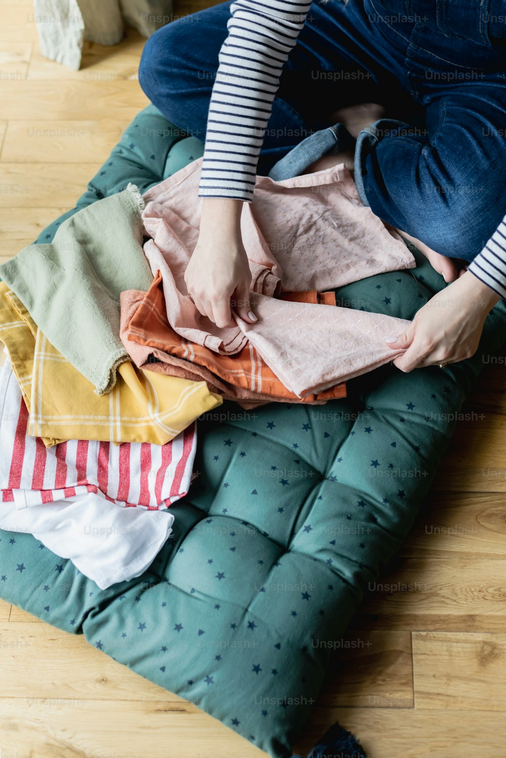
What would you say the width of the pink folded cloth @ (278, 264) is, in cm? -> 26 cm
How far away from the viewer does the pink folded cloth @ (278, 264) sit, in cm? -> 128 cm
